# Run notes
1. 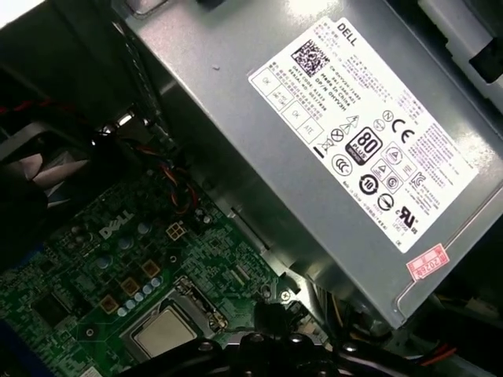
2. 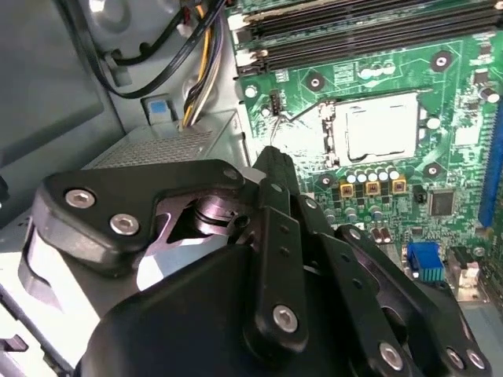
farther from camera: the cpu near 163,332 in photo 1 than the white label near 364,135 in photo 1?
Yes.
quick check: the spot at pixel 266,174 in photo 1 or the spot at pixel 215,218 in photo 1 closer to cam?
spot at pixel 266,174 in photo 1
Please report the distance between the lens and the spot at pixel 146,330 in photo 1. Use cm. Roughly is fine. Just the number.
22
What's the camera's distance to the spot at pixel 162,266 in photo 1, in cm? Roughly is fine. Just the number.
23
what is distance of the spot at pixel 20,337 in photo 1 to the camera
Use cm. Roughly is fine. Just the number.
21
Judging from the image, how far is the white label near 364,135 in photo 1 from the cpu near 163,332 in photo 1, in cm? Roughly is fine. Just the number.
19
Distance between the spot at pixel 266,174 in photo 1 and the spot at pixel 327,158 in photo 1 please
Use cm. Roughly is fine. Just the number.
2
